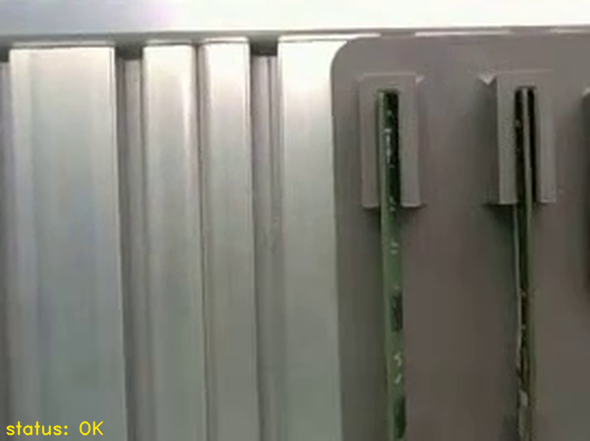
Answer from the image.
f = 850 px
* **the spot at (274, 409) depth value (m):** 0.257
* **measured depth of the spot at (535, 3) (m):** 0.247
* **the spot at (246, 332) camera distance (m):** 0.258
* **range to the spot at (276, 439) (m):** 0.256
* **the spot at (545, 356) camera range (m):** 0.239
